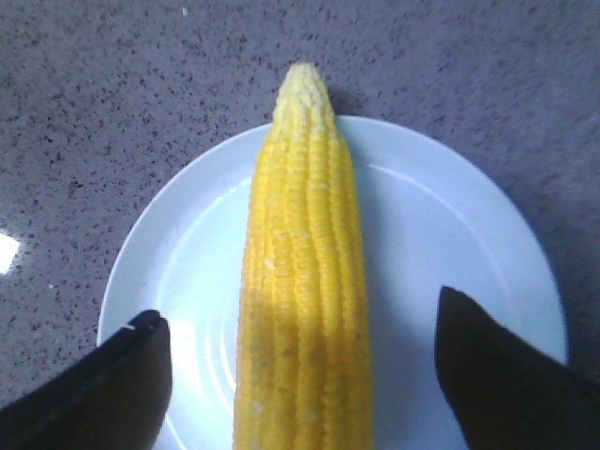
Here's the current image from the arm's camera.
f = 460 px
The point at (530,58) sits 0.21 m from the camera.
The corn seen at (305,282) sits 0.16 m from the camera.
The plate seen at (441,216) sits 0.20 m from the camera.
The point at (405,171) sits 0.20 m from the camera.
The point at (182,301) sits 0.21 m from the camera.
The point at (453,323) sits 0.11 m from the camera.
